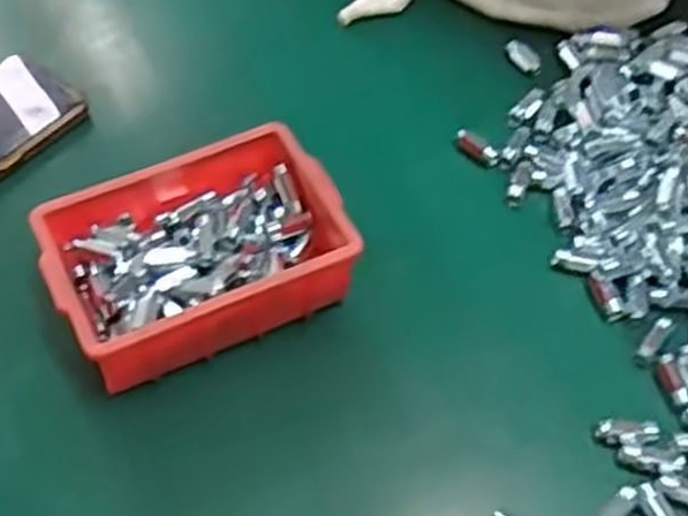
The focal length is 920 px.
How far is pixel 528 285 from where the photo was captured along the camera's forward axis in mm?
519

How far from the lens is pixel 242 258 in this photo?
0.474m

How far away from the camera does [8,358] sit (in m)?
0.475

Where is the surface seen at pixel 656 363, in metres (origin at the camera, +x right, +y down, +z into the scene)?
(0.159, 0.054, 0.487)

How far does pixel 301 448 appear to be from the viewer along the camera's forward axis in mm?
463

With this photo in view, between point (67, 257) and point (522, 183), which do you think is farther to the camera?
point (522, 183)

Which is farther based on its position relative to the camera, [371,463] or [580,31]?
[580,31]

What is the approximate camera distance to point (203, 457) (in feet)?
1.472

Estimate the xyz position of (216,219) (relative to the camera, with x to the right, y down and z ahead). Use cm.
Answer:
(-6.8, -2.1, 48.6)

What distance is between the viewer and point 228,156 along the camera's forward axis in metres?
0.492

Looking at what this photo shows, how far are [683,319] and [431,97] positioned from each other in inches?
8.08

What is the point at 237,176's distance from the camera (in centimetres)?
49.9

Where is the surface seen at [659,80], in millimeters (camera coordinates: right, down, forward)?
(188, -107, 571)

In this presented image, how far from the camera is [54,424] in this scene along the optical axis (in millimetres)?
453

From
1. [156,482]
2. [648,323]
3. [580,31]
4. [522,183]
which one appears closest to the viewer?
[156,482]

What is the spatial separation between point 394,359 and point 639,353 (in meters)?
0.125

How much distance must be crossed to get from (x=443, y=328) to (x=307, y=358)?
7.7 centimetres

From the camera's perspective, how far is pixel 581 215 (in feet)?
1.747

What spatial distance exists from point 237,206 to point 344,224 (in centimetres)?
5.9

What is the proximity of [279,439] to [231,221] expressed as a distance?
4.59 inches

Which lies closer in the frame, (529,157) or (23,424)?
(23,424)

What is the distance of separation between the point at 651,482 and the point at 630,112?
226mm

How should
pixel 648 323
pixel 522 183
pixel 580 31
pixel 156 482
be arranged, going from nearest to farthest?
pixel 156 482 → pixel 648 323 → pixel 522 183 → pixel 580 31
